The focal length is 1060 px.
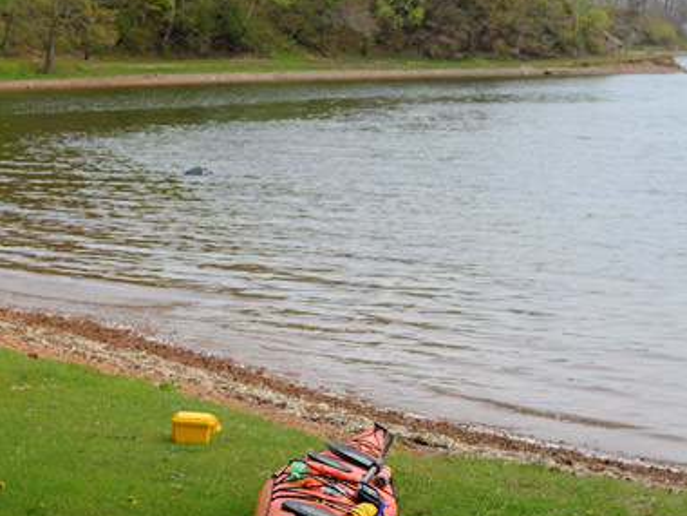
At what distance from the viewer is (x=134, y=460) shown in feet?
30.5

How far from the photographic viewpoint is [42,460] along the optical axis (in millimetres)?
8922

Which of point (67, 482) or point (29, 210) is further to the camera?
point (29, 210)

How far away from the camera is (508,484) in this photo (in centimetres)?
988

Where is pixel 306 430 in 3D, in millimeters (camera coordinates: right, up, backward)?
(-429, -1979, -12253)

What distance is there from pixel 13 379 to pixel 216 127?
38918 mm

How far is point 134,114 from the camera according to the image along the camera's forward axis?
178ft

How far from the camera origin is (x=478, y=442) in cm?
1248

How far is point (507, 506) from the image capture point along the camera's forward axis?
8837mm

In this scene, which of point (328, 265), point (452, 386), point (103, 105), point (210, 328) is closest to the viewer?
point (452, 386)

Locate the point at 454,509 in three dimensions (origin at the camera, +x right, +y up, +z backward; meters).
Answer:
(0.90, -2.03, -8.58)

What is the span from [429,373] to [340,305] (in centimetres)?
410

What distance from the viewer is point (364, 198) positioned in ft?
104

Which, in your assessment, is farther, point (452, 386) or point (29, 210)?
point (29, 210)

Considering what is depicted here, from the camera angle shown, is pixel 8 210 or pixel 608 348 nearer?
pixel 608 348

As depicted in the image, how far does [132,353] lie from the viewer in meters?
15.5

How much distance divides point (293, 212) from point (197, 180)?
21.4 ft

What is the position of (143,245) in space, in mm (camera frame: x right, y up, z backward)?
(-4566, 293, -24194)

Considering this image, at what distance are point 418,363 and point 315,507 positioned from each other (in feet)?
28.2

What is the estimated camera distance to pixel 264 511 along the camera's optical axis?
7.22 m

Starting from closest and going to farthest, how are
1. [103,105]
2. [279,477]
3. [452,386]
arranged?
[279,477]
[452,386]
[103,105]

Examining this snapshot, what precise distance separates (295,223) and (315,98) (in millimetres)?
42177

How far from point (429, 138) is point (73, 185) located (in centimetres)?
2086
